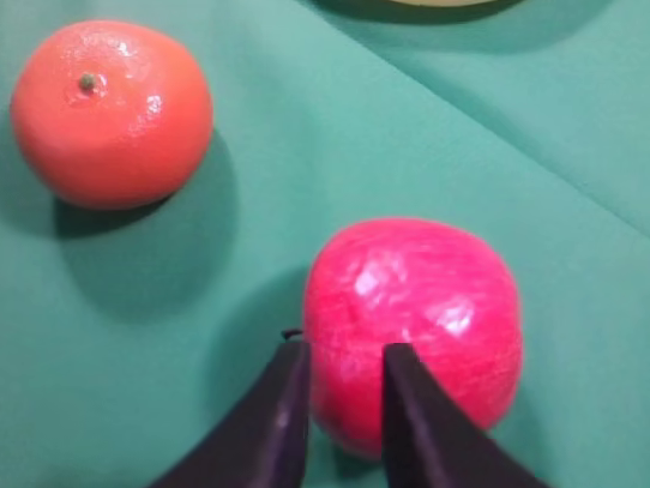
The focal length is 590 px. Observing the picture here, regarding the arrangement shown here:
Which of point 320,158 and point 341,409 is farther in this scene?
point 320,158

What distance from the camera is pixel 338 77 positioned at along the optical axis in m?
0.27

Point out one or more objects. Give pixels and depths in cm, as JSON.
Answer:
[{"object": "apple", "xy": [415, 326], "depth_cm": 16.5}, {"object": "orange", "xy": [110, 112], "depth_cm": 19.4}]

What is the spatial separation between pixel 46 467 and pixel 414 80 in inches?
8.58

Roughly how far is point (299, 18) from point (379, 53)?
41 mm

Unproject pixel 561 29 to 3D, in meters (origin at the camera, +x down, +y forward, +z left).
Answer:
(-0.099, 0.268, -0.110)

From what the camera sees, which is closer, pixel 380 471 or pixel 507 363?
pixel 507 363

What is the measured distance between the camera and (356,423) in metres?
0.17

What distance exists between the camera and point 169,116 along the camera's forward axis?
201 millimetres

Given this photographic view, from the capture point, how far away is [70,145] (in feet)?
0.64

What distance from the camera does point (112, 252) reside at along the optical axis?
25.0 cm

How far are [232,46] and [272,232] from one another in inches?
3.55

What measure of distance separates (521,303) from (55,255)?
0.19 m

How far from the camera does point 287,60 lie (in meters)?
0.27

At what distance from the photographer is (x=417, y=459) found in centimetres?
8.1

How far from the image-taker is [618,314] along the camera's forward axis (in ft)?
0.79

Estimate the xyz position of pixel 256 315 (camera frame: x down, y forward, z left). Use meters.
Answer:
(0.029, 0.242, 0.028)
